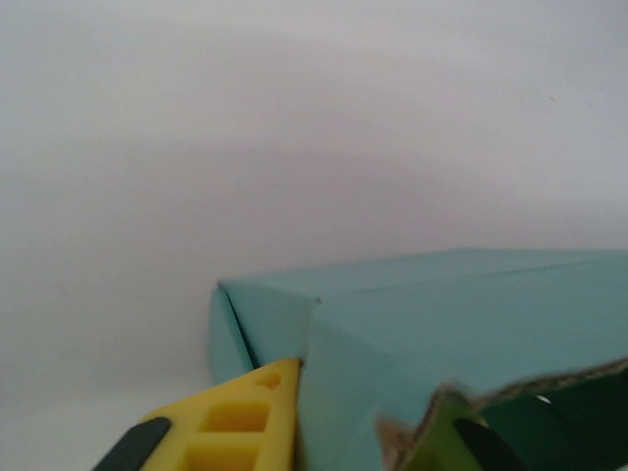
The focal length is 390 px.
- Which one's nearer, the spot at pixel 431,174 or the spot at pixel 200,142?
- The spot at pixel 200,142.
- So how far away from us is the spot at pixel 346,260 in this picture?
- 8.5 inches.
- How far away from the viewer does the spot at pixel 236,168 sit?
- 8.3 inches.
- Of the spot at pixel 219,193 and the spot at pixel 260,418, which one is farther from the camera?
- The spot at pixel 219,193.
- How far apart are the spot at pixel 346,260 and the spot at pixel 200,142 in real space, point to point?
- 4.1 inches.
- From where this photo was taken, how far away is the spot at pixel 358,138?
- 9.9 inches.
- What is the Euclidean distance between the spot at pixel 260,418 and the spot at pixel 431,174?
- 8.9 inches.
